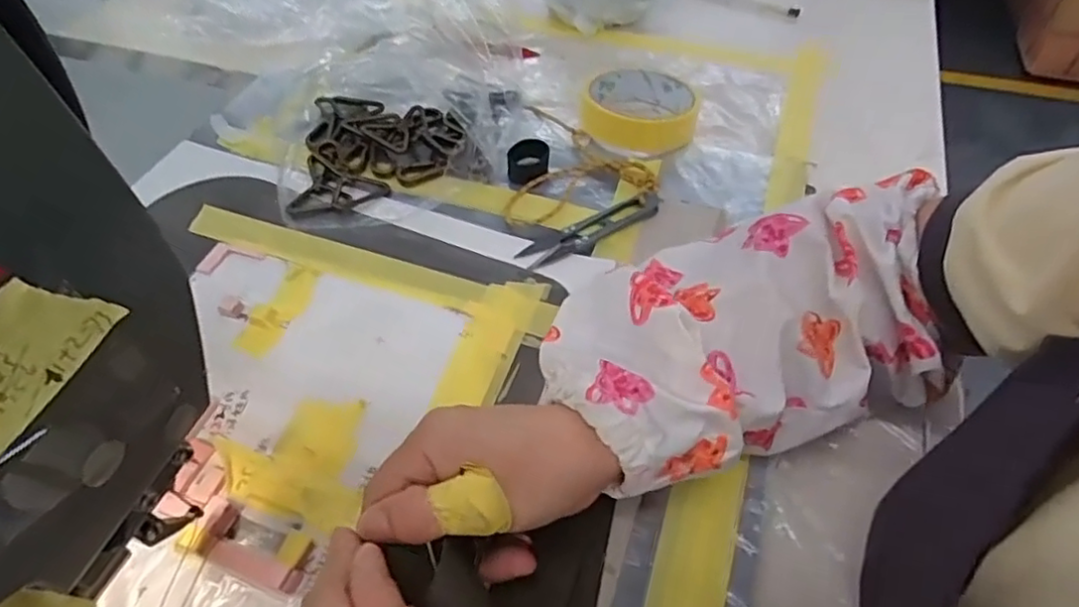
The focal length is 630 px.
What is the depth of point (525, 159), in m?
0.434
